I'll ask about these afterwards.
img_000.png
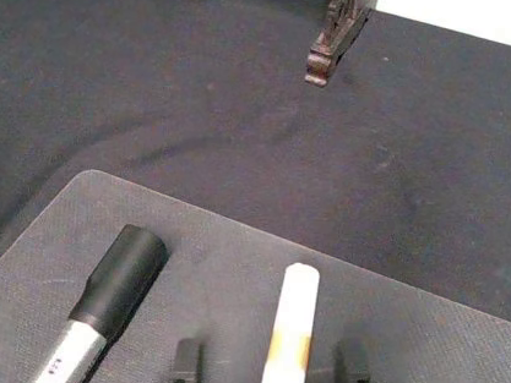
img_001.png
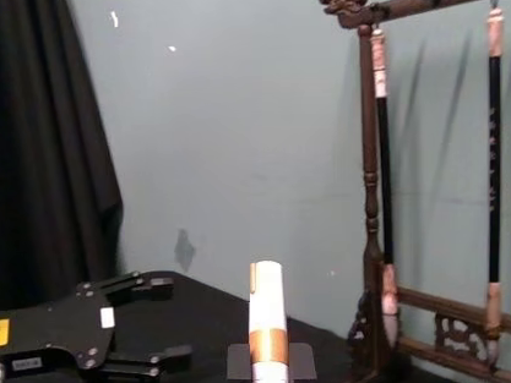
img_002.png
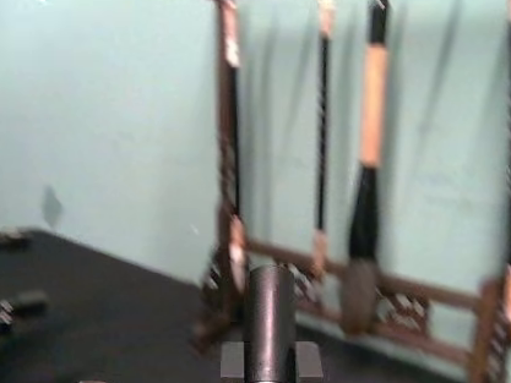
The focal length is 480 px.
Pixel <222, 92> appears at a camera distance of 0.425 m.
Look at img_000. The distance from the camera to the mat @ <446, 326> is 0.194 m.
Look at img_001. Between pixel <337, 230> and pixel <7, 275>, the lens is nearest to pixel <337, 230>.
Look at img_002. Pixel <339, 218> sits 0.459 m from the camera.
